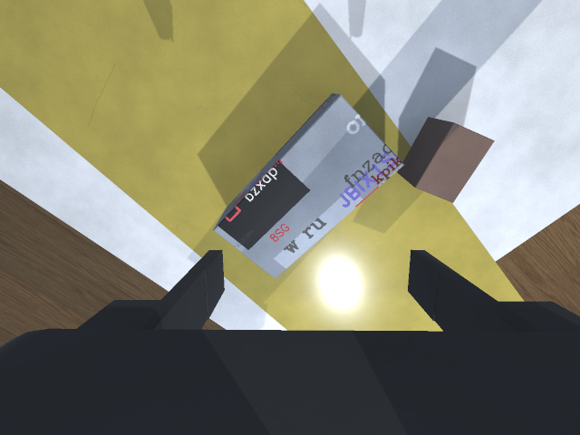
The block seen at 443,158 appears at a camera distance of 0.194 m.
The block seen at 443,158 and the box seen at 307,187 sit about 0.093 m from each other.
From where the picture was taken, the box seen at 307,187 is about 0.198 m away.
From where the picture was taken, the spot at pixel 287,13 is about 0.197 m away.
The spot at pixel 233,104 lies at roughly 0.222 m from the camera.
